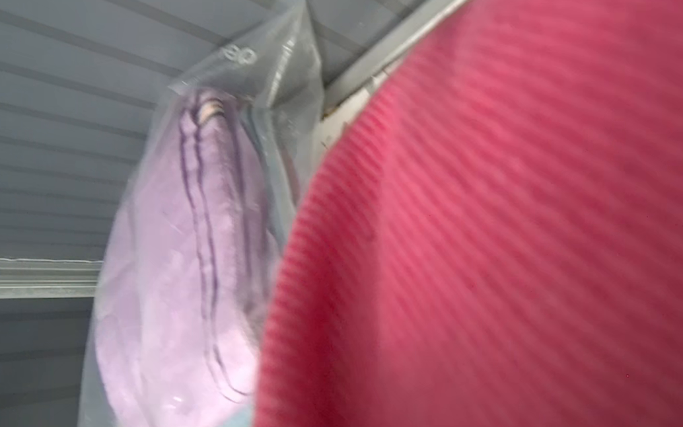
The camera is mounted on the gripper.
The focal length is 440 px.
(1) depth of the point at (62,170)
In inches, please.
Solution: 20.6 in.
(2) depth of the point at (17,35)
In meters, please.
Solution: Maybe 0.341 m.
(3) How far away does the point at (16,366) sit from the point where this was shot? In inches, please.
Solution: 28.8 in, roughly.
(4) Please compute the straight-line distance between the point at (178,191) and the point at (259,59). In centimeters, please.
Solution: Roughly 12.0 cm in a straight line.
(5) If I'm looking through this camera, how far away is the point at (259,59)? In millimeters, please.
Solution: Its depth is about 356 mm.
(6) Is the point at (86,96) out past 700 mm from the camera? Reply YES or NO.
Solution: NO
